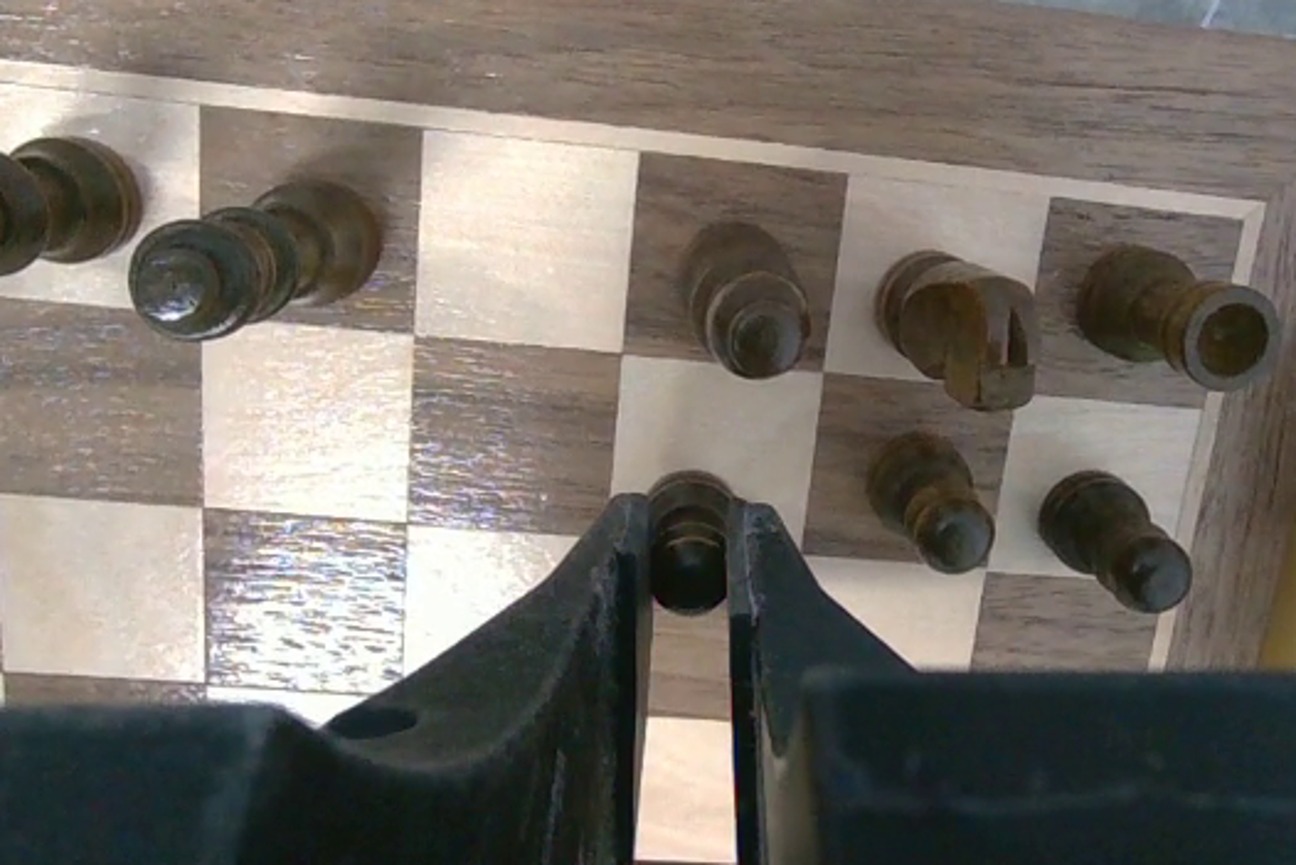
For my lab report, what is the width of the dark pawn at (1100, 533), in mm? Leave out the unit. 13
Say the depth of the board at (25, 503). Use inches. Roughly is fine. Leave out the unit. 6
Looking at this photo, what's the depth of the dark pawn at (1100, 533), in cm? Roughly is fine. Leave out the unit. 16
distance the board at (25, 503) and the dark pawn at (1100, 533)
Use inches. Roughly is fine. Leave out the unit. 6
